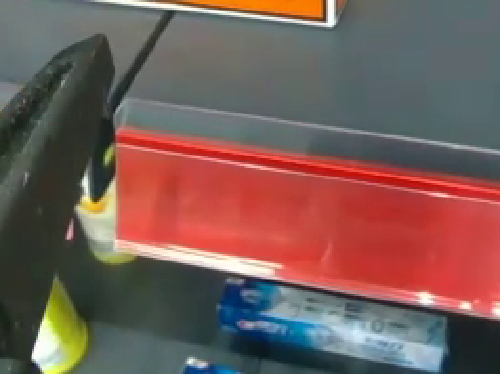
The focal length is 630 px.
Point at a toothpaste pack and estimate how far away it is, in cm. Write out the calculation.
Position in the image: (325, 323)
Edge pixels: (221, 303), (446, 345)
Size in the image = √((446 - 221)² + (345 - 303)²) = 229 px
Physical size ≈ 20.1 cm
Distance from the camera = focal length · physical size / size in the image = 630 · 20.1 / 229 = 55.3 cm
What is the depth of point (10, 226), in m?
0.08
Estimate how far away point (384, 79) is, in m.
0.21
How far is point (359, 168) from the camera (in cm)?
19.1
